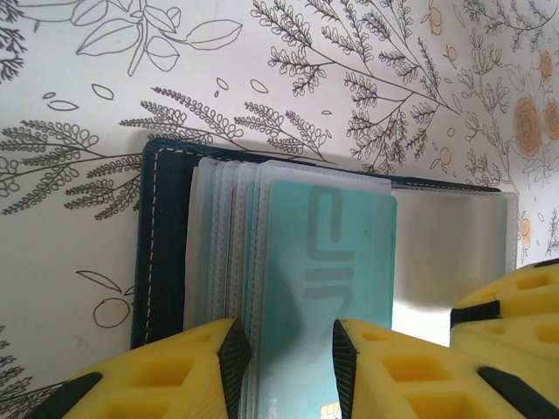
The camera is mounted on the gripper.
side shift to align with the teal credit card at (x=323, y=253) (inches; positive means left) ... -0.4
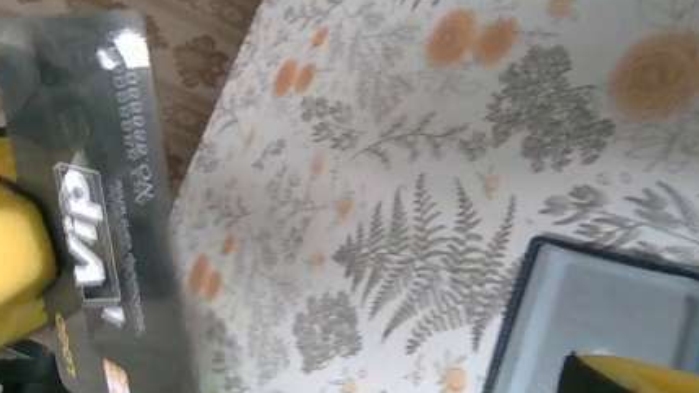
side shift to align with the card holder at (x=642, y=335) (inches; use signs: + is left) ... -5.5
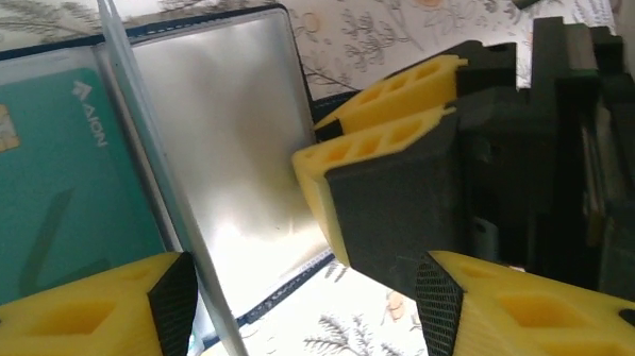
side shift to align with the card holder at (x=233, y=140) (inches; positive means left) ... +1.0
